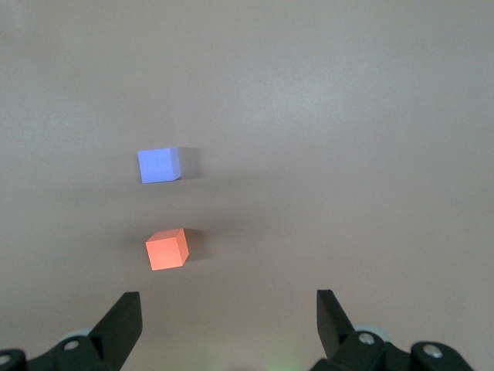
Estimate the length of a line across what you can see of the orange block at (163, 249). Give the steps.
Real size ≈ 7.5 cm
Edge pixels: (148, 252), (186, 246)
Apparent size = sqrt((186 - 148)^2 + (252 - 246)^2) = 38 px
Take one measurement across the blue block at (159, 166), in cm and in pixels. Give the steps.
Real size ≈ 5.8 cm
Edge pixels: (157, 149), (161, 181)
Apparent size = sqrt((161 - 157)^2 + (181 - 149)^2) = 32 px
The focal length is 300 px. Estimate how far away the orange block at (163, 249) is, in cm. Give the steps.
Depth = focal length * real size / apparent size = 300 * 7.5 / 38 = 59.2 cm
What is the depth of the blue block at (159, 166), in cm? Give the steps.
Depth = focal length * real size / apparent size = 300 * 5.8 / 32 = 54.4 cm
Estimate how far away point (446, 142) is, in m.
0.589
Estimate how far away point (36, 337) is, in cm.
68.9
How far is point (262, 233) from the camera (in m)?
0.633
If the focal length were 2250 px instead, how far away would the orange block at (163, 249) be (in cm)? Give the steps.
Depth = focal length * real size / apparent size = 2250 * 7.5 / 38 = 444.1 cm
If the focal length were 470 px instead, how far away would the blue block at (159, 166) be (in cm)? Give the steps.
Depth = focal length * real size / apparent size = 470 * 5.8 / 32 = 85.2 cm
